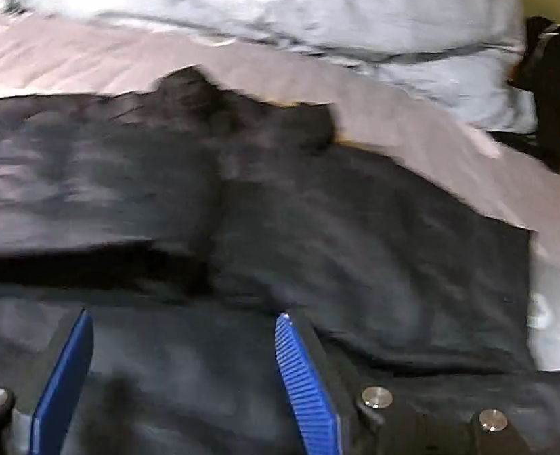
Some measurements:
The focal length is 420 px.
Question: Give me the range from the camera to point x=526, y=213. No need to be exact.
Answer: 456 millimetres

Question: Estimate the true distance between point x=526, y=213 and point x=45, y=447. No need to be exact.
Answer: 533 millimetres

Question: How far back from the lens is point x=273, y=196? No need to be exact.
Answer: 301 millimetres

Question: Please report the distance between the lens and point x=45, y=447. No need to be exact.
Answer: 61 millimetres

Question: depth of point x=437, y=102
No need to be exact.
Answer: 629 millimetres

